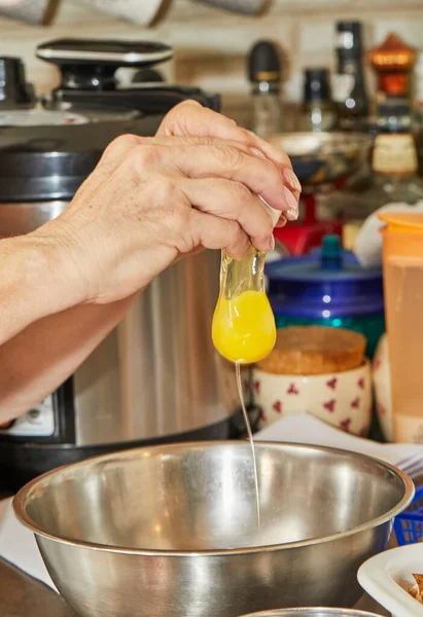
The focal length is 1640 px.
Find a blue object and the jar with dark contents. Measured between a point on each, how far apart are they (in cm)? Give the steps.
Blue object: at (327, 292), depth: about 146.9 cm
Jar with dark contents: at (317, 103), depth: about 197.4 cm
Offset in the image plane: about 23.4 cm
Depth offset = 197.4 - 146.9 = 50.5 cm
Total distance = sqrt(offset in the image plane^2 + depth offset^2) = sqrt(23.4^2 + 50.5^2) = 55.7 cm
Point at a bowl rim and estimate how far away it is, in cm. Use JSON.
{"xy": [201, 553], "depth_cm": 99.0}
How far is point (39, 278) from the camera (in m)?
1.07
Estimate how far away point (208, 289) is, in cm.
134.3
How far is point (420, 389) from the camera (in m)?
1.33
